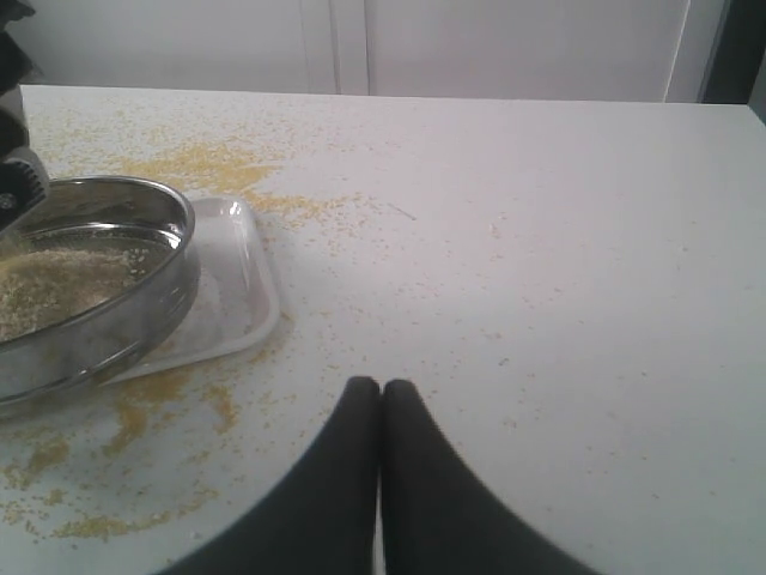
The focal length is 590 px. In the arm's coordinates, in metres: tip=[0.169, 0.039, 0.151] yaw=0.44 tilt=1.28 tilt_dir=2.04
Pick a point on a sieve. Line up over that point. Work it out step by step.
Sieve: at (150, 285)
Spot straight below the gripper: below the picture
Offset right in the picture ≈ -0.136 m
Offset up in the picture ≈ 0.181 m
Picture right, in the arm's axes = (cos(yaw), sin(yaw)) = (cos(0.44), sin(0.44)) = (0.905, 0.426)
Picture up, in the arm's axes = (-sin(yaw), cos(yaw)) = (-0.426, 0.905)
Move = offset right × picture right + offset up × picture up = -0.136 × (0.905, 0.426) + 0.181 × (-0.426, 0.905) = (-0.200, 0.106) m
New position = tip + move = (0.169, 0.039) + (-0.200, 0.106) = (-0.031, 0.145) m
Length of the move = √((-0.200)² + 0.106²) = 0.226 m
Lined up to begin with (within 0.02 m)? 0.226 ≥ 0.02, so no
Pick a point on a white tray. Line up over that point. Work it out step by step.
White tray: at (249, 279)
Spot straight below the gripper: below the picture
Offset right in the picture ≈ -0.106 m
Offset up in the picture ≈ 0.254 m
Picture right, in the arm's axes = (cos(yaw), sin(yaw)) = (cos(0.44), sin(0.44)) = (0.905, 0.426)
Picture up, in the arm's axes = (-sin(yaw), cos(yaw)) = (-0.426, 0.905)
Move = offset right × picture right + offset up × picture up = -0.106 × (0.905, 0.426) + 0.254 × (-0.426, 0.905) = (-0.204, 0.185) m
New position = tip + move = (0.169, 0.039) + (-0.204, 0.185) = (-0.035, 0.224) m
Length of the move = √((-0.204)² + 0.185²) = 0.275 m
Lined up to begin with (within 0.02 m)? 0.275 ≥ 0.02, so no
